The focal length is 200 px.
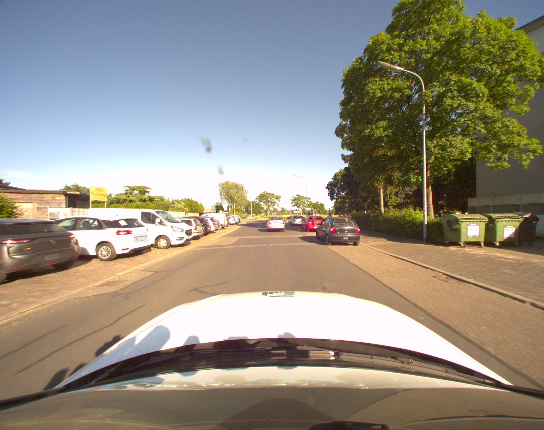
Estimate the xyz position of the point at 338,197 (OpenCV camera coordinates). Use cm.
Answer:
(1539, -397, 4978)

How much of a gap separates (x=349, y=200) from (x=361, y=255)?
142 ft

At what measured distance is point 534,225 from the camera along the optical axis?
8626mm

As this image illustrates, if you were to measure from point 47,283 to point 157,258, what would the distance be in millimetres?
3047

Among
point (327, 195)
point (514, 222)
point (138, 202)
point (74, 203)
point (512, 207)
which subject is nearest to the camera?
point (514, 222)

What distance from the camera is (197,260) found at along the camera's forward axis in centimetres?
736

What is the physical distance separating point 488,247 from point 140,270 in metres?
13.5

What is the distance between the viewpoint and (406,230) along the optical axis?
11928 mm

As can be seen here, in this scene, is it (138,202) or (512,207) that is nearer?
(512,207)

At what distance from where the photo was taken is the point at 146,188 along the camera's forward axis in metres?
29.8

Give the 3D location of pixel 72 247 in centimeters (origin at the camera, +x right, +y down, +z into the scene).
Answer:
(-597, 99, 598)

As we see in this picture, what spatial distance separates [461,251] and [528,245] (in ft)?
12.8

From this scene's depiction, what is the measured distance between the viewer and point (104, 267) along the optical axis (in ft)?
21.5

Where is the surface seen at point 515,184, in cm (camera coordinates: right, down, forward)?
(2033, -243, 1729)

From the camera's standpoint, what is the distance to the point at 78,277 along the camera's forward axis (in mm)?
5584

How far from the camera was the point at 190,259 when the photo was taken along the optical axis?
25.4ft

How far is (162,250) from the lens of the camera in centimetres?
991

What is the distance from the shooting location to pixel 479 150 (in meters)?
12.8

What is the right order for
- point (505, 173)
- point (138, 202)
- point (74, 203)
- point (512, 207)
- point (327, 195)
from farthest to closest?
point (327, 195) > point (138, 202) > point (505, 173) > point (74, 203) > point (512, 207)

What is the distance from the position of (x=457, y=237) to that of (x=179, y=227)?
42.1 ft

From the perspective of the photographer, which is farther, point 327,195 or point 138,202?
point 327,195

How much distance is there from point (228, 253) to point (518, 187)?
2427 cm

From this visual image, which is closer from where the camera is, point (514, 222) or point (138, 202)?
point (514, 222)
